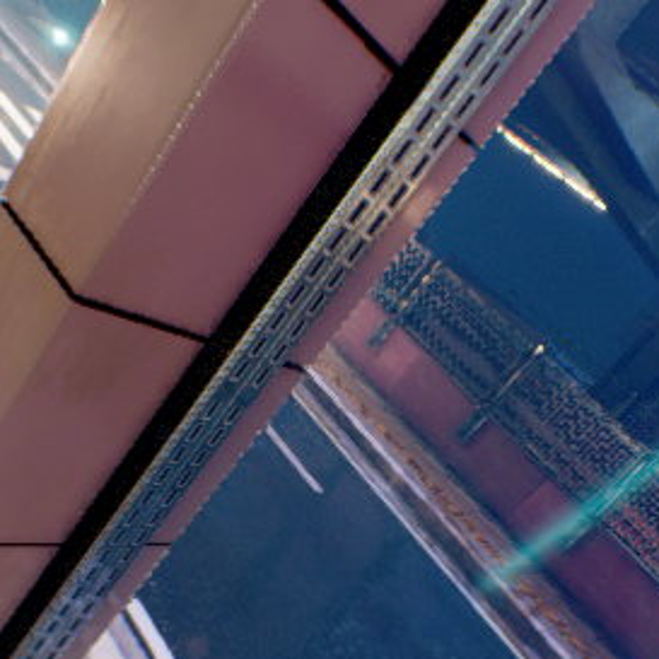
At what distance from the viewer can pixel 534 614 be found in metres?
9.37

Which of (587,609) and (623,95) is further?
(623,95)

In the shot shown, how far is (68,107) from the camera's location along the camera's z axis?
135 centimetres

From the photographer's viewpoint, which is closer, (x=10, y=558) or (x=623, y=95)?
(x=10, y=558)

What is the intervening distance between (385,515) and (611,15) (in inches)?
528

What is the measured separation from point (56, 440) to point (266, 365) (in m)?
0.43

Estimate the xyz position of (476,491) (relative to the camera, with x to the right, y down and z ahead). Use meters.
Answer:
(2.30, 2.62, 11.90)

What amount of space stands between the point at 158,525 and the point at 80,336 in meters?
0.66

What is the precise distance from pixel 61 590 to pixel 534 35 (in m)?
1.45

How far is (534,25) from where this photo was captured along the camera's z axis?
4.70ft

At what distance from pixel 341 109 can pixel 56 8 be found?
43559 mm

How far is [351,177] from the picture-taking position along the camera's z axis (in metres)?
1.41

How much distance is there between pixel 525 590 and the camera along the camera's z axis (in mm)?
9900

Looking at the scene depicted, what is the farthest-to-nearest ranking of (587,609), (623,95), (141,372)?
(623,95), (587,609), (141,372)

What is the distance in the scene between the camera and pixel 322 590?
682 cm

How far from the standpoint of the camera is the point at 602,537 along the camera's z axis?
10.7 metres

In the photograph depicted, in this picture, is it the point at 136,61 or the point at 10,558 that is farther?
the point at 10,558

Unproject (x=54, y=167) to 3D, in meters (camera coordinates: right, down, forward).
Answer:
(-0.46, -0.25, 1.34)

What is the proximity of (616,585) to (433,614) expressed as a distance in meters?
3.88

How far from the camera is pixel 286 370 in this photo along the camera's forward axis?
1.71 m

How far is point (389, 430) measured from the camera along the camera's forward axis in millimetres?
12069

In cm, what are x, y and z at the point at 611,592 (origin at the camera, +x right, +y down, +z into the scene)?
(397, 375, 1046)

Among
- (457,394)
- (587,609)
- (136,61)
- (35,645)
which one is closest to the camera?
(136,61)
